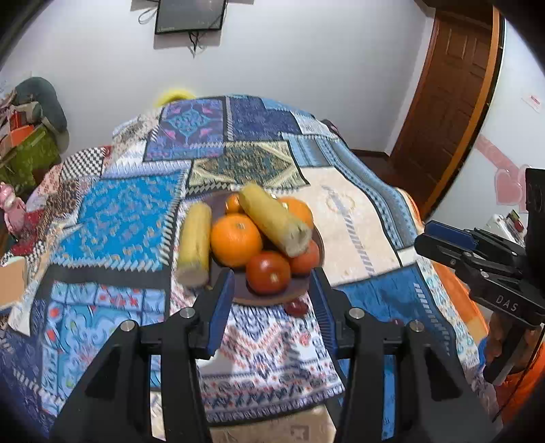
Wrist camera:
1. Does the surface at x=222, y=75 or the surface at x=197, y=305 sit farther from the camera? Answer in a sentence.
Out of the surface at x=222, y=75 and the surface at x=197, y=305, the one further from the camera is the surface at x=222, y=75.
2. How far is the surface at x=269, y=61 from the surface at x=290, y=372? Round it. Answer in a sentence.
distance from the surface at x=269, y=61 to the surface at x=290, y=372 is roughly 154 cm
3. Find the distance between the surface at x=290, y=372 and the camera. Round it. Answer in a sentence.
The surface at x=290, y=372 lies at roughly 17 cm from the camera.
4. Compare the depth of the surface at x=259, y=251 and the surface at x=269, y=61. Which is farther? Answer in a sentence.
For the surface at x=259, y=251 versus the surface at x=269, y=61, the deeper object is the surface at x=269, y=61.
